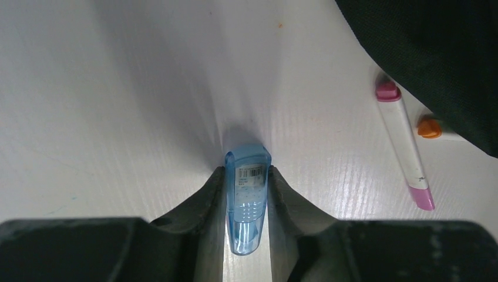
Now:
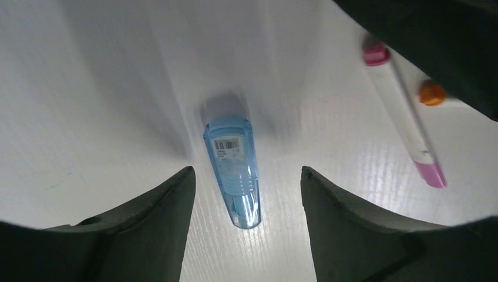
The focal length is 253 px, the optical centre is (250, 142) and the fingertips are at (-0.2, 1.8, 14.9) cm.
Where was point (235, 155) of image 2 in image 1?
[255, 182]
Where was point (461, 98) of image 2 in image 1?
[462, 135]
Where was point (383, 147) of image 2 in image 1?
[383, 173]
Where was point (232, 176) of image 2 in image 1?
[246, 203]
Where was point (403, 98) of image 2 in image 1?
[408, 132]
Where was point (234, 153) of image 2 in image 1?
[254, 180]
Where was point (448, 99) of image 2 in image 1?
[444, 133]
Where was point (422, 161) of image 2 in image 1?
[417, 186]
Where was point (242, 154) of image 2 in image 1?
[261, 181]
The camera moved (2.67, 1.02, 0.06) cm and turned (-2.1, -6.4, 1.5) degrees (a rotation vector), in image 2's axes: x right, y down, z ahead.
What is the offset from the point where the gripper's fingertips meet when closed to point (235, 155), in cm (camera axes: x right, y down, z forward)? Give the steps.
In image 1: (255, 182)
Lens distortion: small
With the camera's turn undone = (255, 182) rotated by (2.1, 6.4, -1.5) degrees = (284, 172)
Parallax in x = 284 - 235 = 49 px
Pixels from centre = 284 - 250 = 34 px
Depth = (focal length × move right - pixels from centre × move ahead) / parallax = (253 × 2.67 - 34 × 0.06) / 49 = (675.51 - 2.04) / 49 = 673.47 / 49 = 13.7 cm
Right of the camera = (x - centre x) × depth / focal length = (235 - 250) × 13.7 / 253 = -0.8 cm
Down from the camera = (y - centre y) × depth / focal length = (155 - 142) × 13.7 / 253 = 0.7 cm
From the fingertips = (right, down, depth) - fingertips = (-0.8, 0.7, 13.7) - (-0.2, 1.8, 14.9) = (-0.6, -1.1, -1.2) cm
Is that point where the fingertips would close? maybe
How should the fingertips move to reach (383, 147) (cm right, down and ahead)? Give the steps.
In image 1: (383, 173)
Lens distortion: small
With the camera's turn undone = (383, 173) rotated by (2.1, 6.4, -1.5) degrees = (422, 161)
Parallax in x = 422 - 383 = 39 px
Pixels from centre = 422 - 250 = 172 px
Depth = (focal length × move right - pixels from centre × move ahead) / parallax = (253 × 2.67 - 172 × 0.06) / 39 = (675.51 - 10.32) / 39 = 665.19 / 39 = 17.1 cm
Right of the camera = (x - centre x) × depth / focal length = (383 - 250) × 17.1 / 253 = 9.0 cm
Down from the camera = (y - centre y) × depth / focal length = (147 - 142) × 17.1 / 253 = 0.3 cm
From the fingertips = (right, down, depth) - fingertips = (9.0, 0.3, 17.1) - (-0.2, 1.8, 14.9) = (9.2, -1.5, 2.2) cm
Is that point where the fingertips would close? no
